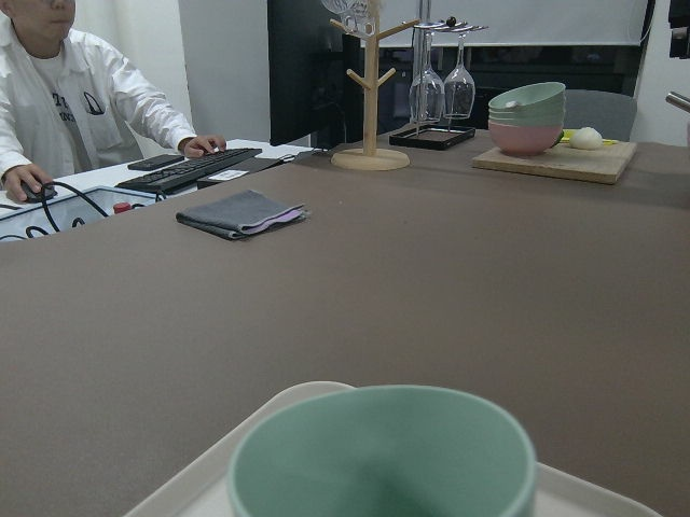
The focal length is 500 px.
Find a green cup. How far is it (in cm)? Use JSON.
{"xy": [377, 451], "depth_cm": 18.2}
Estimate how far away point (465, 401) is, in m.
0.169
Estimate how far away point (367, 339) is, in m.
0.382
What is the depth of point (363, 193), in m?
0.762
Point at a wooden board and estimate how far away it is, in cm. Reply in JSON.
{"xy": [599, 166], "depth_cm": 84.8}
